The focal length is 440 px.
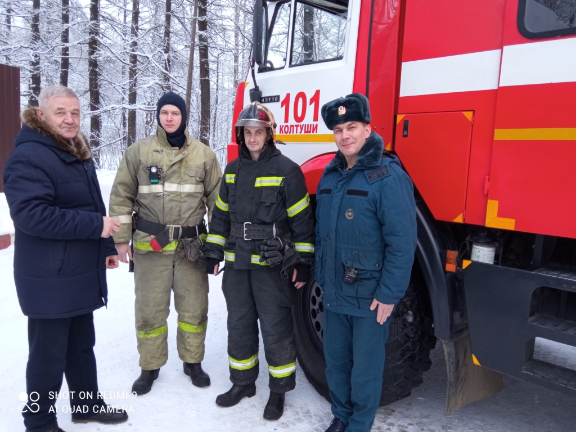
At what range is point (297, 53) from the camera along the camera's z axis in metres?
3.03

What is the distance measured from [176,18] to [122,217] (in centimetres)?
1258

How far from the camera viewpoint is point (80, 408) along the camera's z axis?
253 cm

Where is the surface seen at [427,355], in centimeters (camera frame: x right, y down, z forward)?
(82, 82, 258)

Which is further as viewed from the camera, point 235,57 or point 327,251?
point 235,57

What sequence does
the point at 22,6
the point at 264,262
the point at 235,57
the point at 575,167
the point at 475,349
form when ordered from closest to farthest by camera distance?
1. the point at 575,167
2. the point at 475,349
3. the point at 264,262
4. the point at 22,6
5. the point at 235,57

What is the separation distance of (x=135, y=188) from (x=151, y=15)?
45.1 ft

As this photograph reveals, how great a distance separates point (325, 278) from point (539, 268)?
102cm

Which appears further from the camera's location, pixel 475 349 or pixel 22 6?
pixel 22 6

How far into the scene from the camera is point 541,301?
2.14 m

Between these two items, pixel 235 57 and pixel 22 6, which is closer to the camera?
pixel 22 6

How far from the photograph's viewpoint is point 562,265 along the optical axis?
2062 millimetres

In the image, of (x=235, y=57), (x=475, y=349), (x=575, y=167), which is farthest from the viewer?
(x=235, y=57)

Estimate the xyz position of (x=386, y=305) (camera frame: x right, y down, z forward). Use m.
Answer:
(0.49, 0.44, 2.16)

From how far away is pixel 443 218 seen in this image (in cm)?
223

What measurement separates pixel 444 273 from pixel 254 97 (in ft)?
6.17

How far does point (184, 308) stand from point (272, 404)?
880mm

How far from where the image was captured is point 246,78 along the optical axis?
355cm

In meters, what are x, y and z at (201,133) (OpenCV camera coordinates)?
(-2.59, -2.47, 13.01)

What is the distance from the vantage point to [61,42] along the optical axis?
13445mm

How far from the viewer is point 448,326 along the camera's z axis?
225 cm

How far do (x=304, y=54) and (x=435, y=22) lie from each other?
0.99 metres

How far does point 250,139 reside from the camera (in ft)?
8.71
